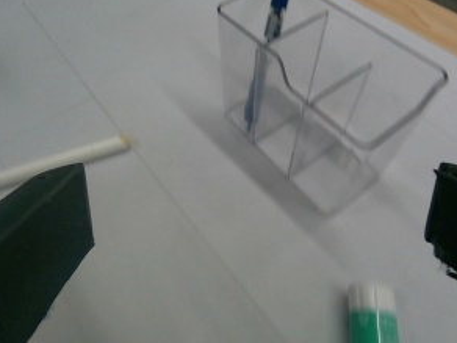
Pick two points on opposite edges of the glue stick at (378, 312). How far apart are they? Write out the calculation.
Physical size: about 2.4 cm
Edge pixels: (348, 312), (395, 312)
Size in the image = 395 - 348 = 47 px
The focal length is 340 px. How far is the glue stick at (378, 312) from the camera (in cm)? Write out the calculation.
Depth = focal length * physical size / size in the image = 340 * 2.4 / 47 = 17.4 cm
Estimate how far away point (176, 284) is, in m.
0.217
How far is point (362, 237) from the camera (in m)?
0.229
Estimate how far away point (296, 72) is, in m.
0.254
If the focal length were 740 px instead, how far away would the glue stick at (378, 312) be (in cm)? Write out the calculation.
Depth = focal length * physical size / size in the image = 740 * 2.4 / 47 = 37.8 cm
